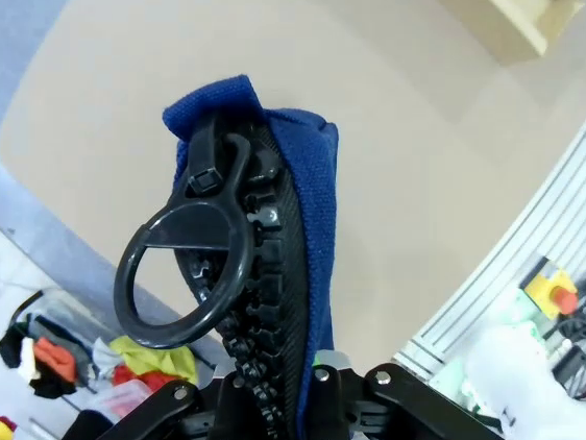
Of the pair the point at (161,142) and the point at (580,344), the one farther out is the point at (580,344).
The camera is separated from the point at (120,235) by 41.1 centimetres.
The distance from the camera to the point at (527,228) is 55.5 centimetres.
